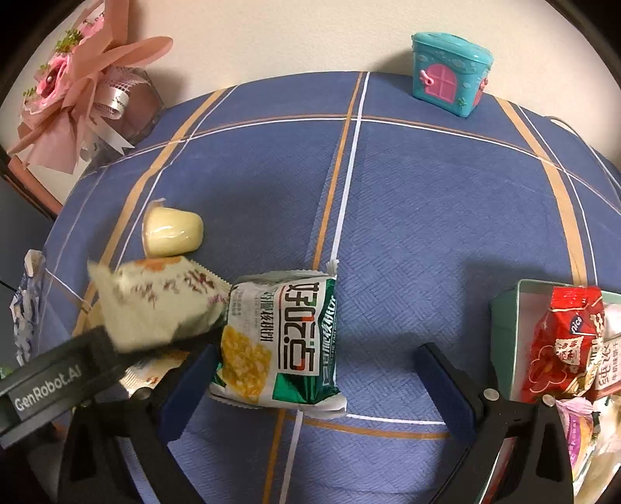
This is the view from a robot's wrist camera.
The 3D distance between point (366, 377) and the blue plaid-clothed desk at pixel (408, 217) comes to 9.7 cm.
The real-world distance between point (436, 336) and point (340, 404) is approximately 6.0 cm.
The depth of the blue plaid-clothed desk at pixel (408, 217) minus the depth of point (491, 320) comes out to 3.2 cm.
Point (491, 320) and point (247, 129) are 26.1 cm apart.
